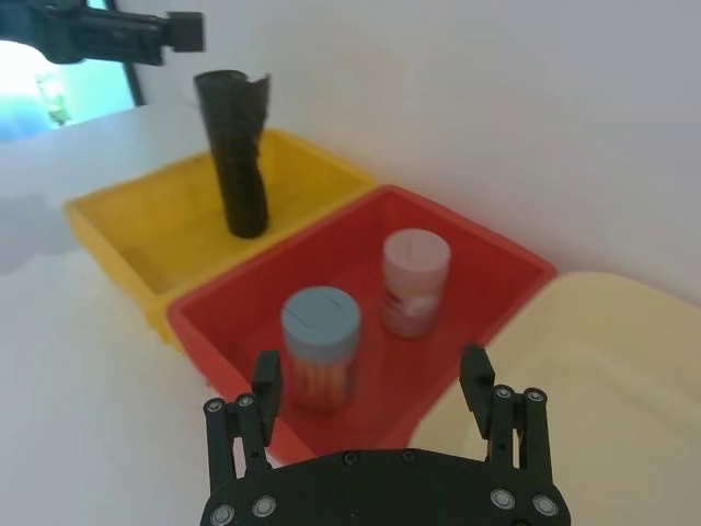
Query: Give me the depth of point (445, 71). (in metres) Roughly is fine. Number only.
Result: 0.38
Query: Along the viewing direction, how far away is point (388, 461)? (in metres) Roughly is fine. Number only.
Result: 0.11
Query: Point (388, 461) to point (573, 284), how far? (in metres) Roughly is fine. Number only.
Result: 0.27
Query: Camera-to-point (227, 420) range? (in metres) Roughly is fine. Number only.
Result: 0.14
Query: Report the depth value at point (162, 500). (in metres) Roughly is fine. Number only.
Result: 0.27
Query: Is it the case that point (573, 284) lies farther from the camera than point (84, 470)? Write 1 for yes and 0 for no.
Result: 1
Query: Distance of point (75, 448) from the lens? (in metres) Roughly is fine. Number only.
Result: 0.29
